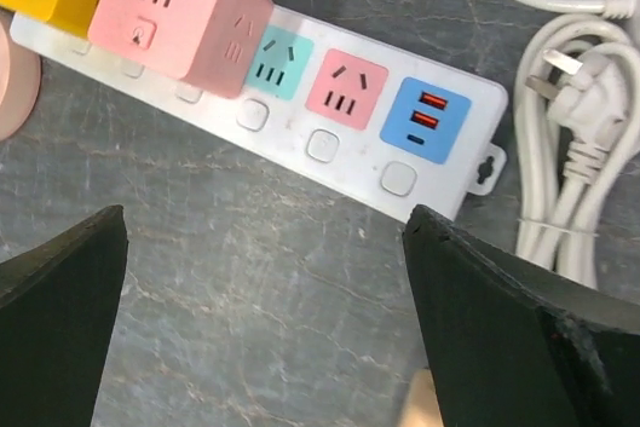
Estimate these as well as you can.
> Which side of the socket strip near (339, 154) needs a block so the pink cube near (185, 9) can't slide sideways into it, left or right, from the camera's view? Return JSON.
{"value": "left"}
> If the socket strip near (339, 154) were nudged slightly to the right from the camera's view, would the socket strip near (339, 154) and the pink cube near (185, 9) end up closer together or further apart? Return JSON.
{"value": "further apart"}
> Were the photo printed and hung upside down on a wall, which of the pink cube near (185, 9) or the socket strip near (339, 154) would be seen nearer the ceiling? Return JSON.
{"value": "the socket strip"}
